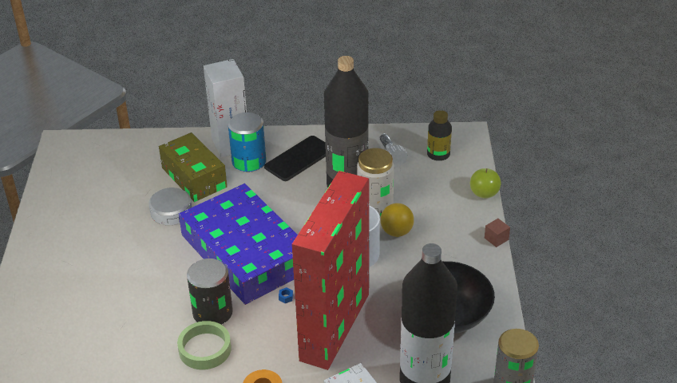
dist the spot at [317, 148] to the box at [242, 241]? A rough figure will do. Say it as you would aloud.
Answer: thirty-eight centimetres
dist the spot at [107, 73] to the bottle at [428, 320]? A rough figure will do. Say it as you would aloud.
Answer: two hundred thirty-two centimetres
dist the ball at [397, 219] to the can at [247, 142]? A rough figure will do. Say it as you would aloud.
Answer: thirty-seven centimetres
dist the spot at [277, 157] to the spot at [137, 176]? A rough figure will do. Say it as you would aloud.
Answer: thirty centimetres
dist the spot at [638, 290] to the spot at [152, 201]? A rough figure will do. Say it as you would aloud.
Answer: one hundred forty-two centimetres
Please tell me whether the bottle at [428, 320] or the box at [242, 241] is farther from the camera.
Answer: the box
